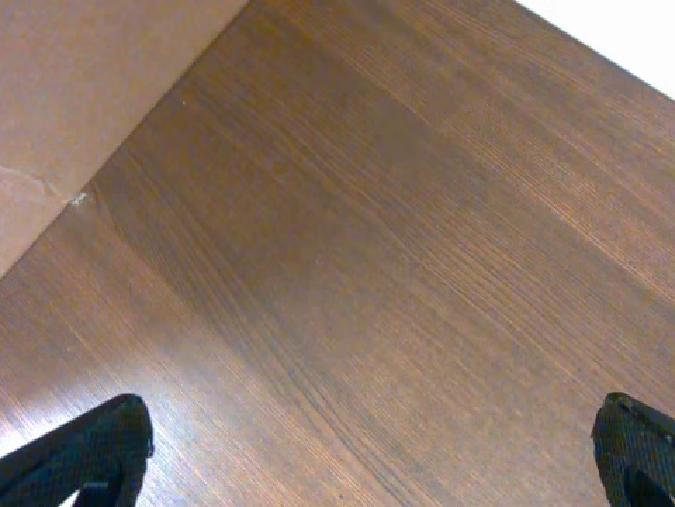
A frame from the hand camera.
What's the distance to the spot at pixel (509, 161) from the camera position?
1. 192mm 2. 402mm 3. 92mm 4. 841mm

2

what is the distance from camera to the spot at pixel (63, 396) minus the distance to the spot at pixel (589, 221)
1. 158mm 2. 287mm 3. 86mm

3

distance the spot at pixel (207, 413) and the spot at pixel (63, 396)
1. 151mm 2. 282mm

1

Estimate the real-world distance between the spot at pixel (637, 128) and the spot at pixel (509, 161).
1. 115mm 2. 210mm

1

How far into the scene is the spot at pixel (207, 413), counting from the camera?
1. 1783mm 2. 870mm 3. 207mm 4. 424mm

4

